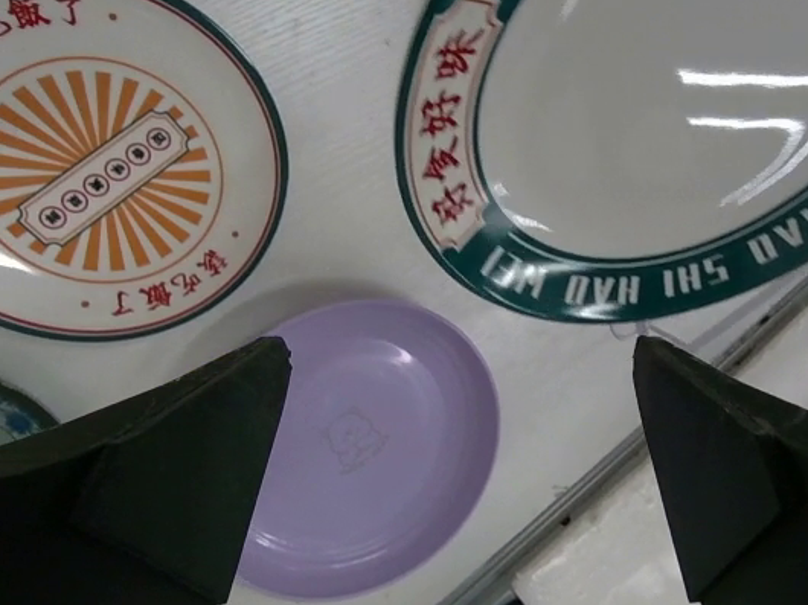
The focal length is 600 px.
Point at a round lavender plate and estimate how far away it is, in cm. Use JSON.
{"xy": [381, 457], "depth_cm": 40.0}
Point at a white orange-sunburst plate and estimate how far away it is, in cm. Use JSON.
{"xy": [137, 142], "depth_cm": 30.0}
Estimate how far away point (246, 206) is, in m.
0.326
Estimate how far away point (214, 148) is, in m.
0.317
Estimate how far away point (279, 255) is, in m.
0.348
